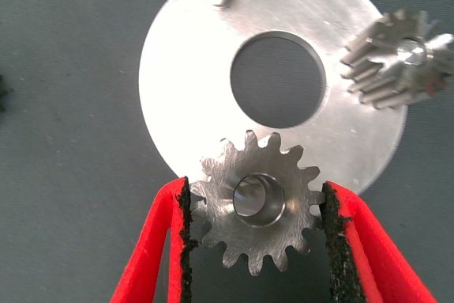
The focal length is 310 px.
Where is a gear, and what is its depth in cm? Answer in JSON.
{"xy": [264, 178], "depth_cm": 9.3}
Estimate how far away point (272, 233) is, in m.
0.09
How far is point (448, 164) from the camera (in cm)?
16.1
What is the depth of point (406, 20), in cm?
13.3
